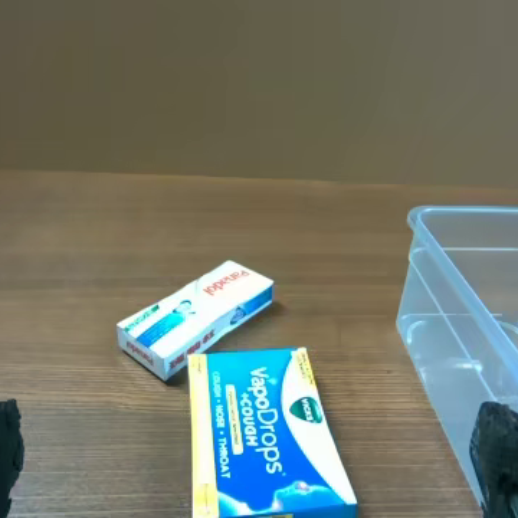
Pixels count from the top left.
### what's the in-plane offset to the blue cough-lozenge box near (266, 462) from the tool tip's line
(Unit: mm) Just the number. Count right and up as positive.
(10, -128)

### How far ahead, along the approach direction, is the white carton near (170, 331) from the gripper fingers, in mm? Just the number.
198

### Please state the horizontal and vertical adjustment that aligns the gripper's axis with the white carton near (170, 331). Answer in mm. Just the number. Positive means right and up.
(-54, -114)

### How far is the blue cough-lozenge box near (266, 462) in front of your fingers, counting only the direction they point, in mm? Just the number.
100

